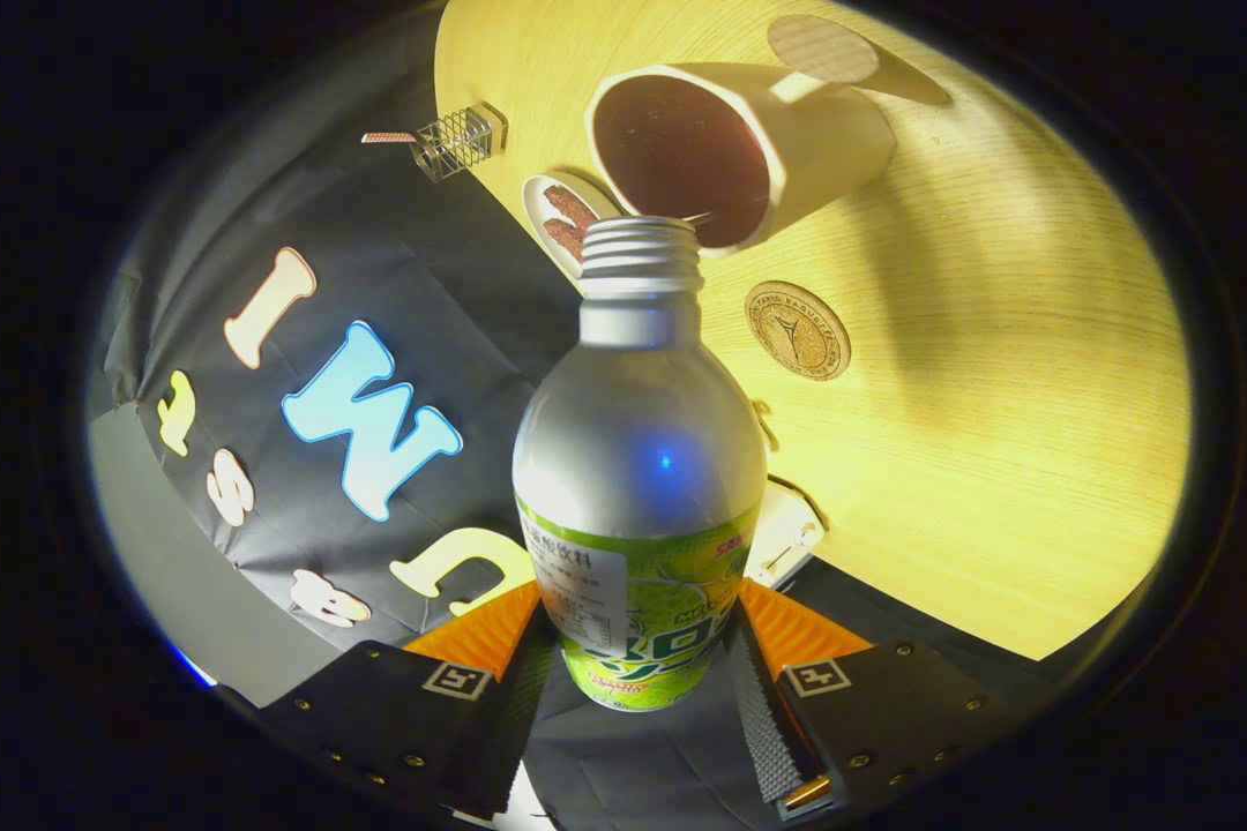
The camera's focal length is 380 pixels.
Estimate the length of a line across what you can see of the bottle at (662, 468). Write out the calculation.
Actual size ≈ 6.0 cm
Edge pixels: (519, 431), (763, 495)
Size in the image = √((763 - 519)² + (495 - 431)²) = 252 px
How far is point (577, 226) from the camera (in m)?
0.36
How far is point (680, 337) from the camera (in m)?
0.08
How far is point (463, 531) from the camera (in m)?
0.66
